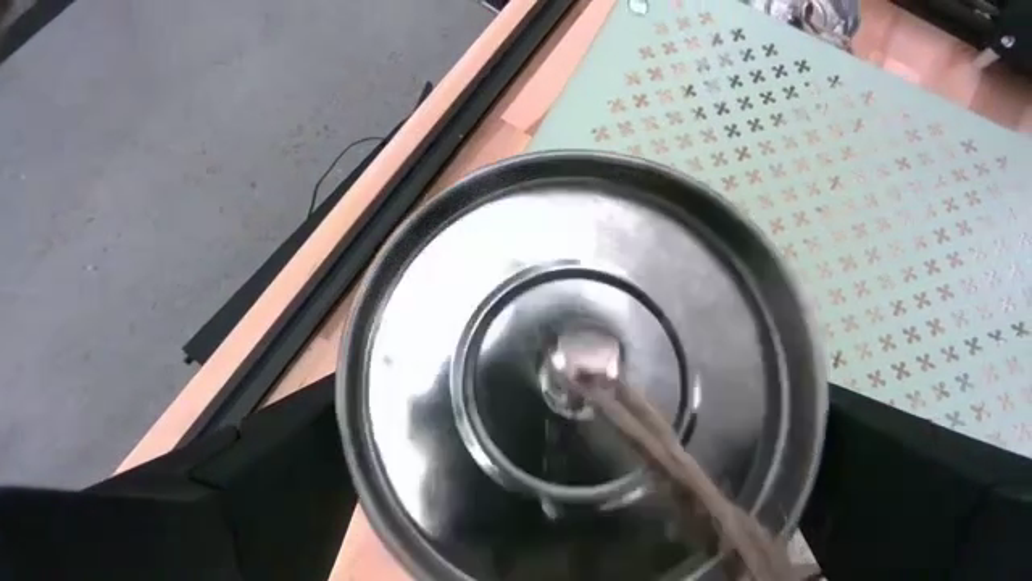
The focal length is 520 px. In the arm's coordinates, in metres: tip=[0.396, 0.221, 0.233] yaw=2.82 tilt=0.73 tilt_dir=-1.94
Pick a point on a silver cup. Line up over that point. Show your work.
Silver cup: at (579, 370)
Where the gripper would land: (567, 387)
Gap right in the picture ≈ -0.001 m
Gap up in the picture ≈ -0.003 m
Picture right, in the arm's axes = (cos(yaw), sin(yaw)) = (cos(2.82), sin(2.82)) = (-0.949, 0.316)
Picture up, in the arm's axes = (-sin(yaw), cos(yaw)) = (-0.316, -0.949)
Move = gap right × picture right + gap up × picture up = -0.001 × (-0.949, 0.316) + (-0.003) × (-0.316, -0.949) = (0.002, 0.003) m
Target = tip + move = (0.396, 0.221) + (0.002, 0.003) = (0.398, 0.224) m
Distance to move = √(0.002² + 0.003²) = 0.004 m
Lined up already (within 0.02 m)? 0.004 < 0.02, so yes
